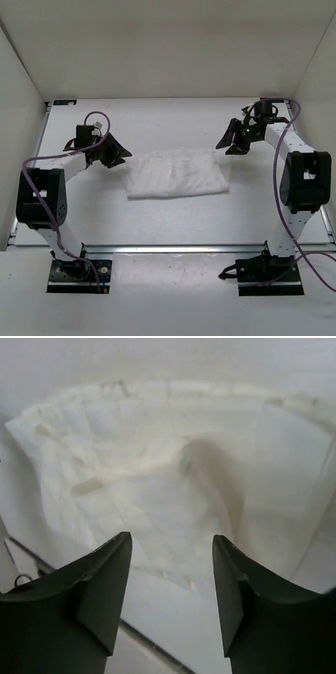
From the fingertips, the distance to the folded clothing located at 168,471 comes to 99 mm.
